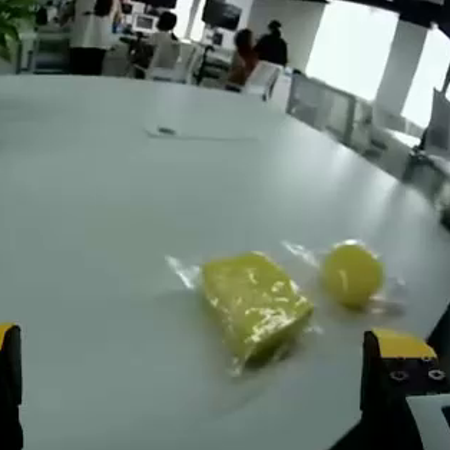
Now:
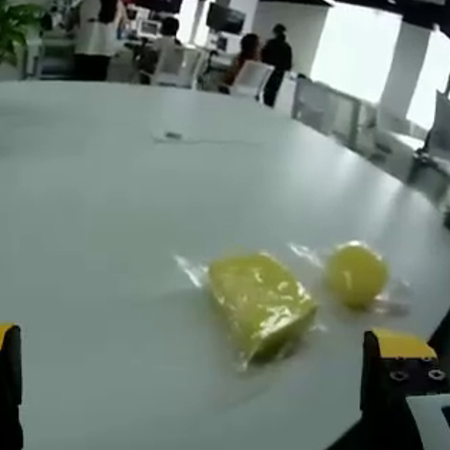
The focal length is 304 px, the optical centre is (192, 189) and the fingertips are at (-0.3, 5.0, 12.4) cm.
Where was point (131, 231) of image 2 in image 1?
[123, 230]
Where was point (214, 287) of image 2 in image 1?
[206, 289]
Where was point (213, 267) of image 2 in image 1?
[206, 268]
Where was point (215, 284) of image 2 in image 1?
[208, 286]
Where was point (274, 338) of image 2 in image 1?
[268, 342]
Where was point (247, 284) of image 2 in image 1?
[241, 285]
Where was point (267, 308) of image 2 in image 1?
[261, 311]
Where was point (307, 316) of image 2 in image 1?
[302, 318]
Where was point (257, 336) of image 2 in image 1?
[250, 340]
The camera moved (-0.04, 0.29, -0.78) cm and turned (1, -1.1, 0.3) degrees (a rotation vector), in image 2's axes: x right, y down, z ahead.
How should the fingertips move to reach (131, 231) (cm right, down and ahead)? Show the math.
Same point in image 1: (123, 230)
Lens distortion: small
Corrected for the turn = (123, 230) rotated by (-1, 1.1, -0.3) degrees = (129, 236)
Shift in y = 236 − 231 = 5 px, too small to triangulate
Depth by eye ≈ 33.9 cm
Right of the camera ≈ -7.0 cm
Down from the camera ≈ 4.7 cm
From the fingertips = (right, down, depth) − fingertips = (-7.0, 4.7, 33.9) − (-0.3, 5.0, 12.4) = (-6.7, -0.3, 21.5) cm
Between the fingers? no
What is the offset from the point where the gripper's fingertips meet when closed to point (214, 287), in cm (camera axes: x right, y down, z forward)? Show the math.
Same point in image 1: (206, 289)
Lens distortion: small
Corrected for the turn = (206, 289) rotated by (-1, 1.1, -0.3) degrees = (212, 295)
Shift in y = 295 − 287 = 8 px, too small to triangulate
Depth by eye ≈ 25.1 cm
Right of the camera ≈ 1.9 cm
Down from the camera ≈ 8.3 cm
From the fingertips = (right, down, depth) − fingertips = (1.9, 8.3, 25.1) − (-0.3, 5.0, 12.4) = (2.2, 3.3, 12.7) cm
Between the fingers? no
